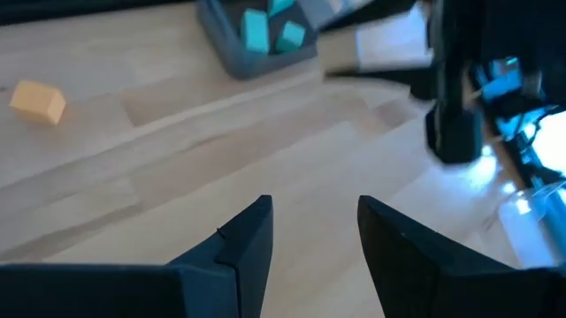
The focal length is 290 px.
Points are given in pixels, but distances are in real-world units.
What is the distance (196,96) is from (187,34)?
89 mm

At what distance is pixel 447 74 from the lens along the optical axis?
0.630 ft

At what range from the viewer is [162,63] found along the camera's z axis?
1.172 ft

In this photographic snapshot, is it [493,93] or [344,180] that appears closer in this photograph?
[344,180]

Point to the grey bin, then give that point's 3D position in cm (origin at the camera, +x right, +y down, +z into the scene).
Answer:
(232, 54), at (-6.7, -13.5, 35.6)

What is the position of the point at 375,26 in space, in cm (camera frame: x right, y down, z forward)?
(17.2, -26.2, 54.5)

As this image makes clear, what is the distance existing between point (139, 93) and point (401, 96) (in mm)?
435

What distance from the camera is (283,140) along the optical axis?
40.4cm

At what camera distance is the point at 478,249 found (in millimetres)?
522

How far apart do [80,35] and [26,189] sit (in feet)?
0.589

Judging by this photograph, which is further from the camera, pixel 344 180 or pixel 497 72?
pixel 497 72

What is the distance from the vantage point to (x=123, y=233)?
299 mm

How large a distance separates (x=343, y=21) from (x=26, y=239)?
340mm

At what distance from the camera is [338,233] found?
0.407 metres

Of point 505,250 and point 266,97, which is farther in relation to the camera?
point 505,250

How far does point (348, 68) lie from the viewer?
0.725 ft

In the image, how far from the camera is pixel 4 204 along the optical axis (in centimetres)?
26.5

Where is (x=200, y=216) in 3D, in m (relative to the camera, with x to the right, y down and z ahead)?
(-0.100, 0.064, 0.335)
